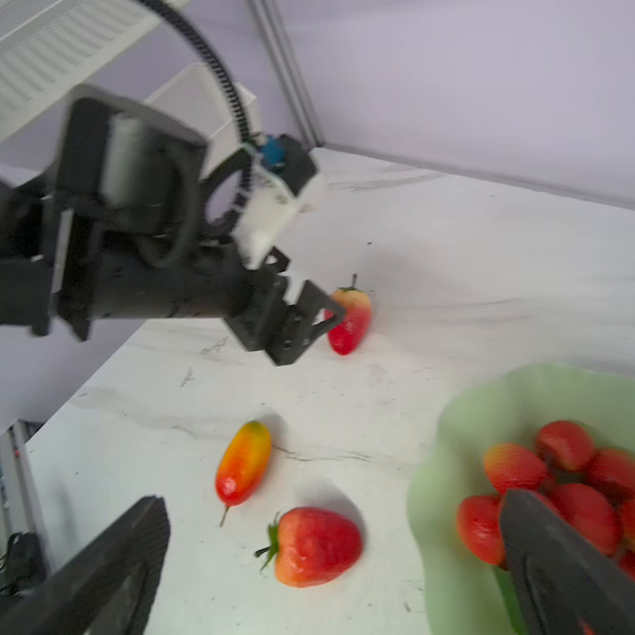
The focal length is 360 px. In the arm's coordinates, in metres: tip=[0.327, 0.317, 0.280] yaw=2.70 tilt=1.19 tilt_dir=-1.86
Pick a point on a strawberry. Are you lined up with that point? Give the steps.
Strawberry: at (313, 538)
Going straight down, the gripper lands at: (431, 577)
Offset right in the image: about -0.095 m
Offset up in the image: about 0.029 m
Image right, in the arm's axes = (cos(yaw), sin(yaw)) = (cos(2.70), sin(2.70)) = (-0.904, 0.427)
Image up, in the arm's axes = (-sin(yaw), cos(yaw)) = (-0.427, -0.904)
Move = offset right * image right + offset up * image up = -0.095 * (-0.904, 0.427) + 0.029 * (-0.427, -0.904) = (0.073, -0.067) m
Goal = tip + move = (0.327, 0.317) + (0.073, -0.067) = (0.400, 0.250) m
Length of the move = sqrt(0.073^2 + (-0.067)^2) = 0.099 m
Lined up (within 0.02 m)? 0.099 >= 0.02, so no
